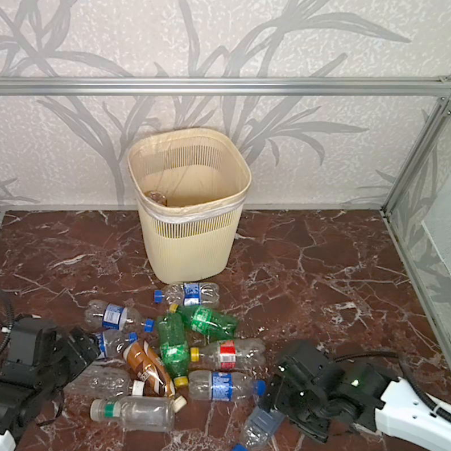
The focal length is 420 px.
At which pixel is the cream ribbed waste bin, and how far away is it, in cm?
(191, 186), 110.5 cm
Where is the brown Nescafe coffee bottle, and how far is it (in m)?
(143, 354), 0.883 m
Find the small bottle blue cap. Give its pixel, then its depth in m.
(183, 294), 1.010 m
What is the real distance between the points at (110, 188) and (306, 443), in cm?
82.7
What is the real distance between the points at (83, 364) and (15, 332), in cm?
15.3
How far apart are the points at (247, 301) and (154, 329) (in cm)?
24.7
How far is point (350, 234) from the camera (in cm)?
118.5
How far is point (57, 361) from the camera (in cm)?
67.2
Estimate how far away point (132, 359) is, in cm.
88.6
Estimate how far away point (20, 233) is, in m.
1.185
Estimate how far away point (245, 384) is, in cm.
85.4
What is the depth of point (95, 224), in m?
1.212
